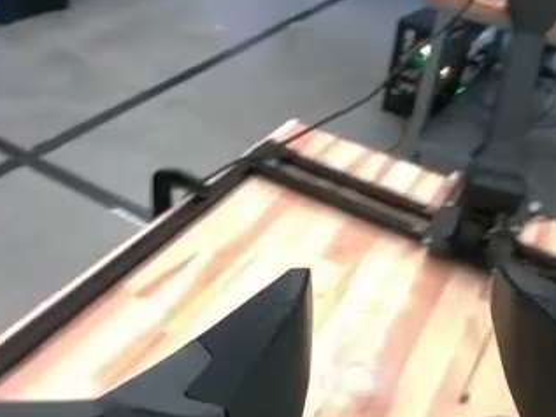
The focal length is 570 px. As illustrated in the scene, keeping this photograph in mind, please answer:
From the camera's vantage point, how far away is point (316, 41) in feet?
11.179

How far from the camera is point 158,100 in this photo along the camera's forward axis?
107.08 inches

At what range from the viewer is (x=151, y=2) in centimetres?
362.8

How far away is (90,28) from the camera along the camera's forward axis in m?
3.256

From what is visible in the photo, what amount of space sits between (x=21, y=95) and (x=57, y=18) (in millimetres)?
886

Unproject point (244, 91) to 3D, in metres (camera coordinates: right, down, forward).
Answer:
(-0.156, -0.579, 2.839)

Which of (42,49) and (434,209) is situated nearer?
(434,209)

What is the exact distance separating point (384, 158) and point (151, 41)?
2511 mm

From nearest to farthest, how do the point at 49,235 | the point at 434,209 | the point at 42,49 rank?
the point at 434,209 < the point at 49,235 < the point at 42,49

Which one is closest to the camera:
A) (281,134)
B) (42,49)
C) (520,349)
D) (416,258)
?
(520,349)

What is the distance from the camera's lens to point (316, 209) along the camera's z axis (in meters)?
0.877

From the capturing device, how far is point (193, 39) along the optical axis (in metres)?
3.271

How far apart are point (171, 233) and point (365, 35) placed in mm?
3062

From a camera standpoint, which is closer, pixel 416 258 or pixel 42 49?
pixel 416 258

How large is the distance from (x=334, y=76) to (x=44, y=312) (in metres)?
2.594

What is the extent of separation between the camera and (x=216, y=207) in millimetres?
865

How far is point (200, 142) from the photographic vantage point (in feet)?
8.073

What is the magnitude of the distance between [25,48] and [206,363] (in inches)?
130.85

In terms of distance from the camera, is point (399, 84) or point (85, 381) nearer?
point (85, 381)

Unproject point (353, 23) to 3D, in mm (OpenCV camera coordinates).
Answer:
(506, -1231, 3706)

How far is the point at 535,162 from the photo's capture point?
2515 millimetres

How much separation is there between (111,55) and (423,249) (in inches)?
102.37

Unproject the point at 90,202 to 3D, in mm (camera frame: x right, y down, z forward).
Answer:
(-660, -24, 2123)
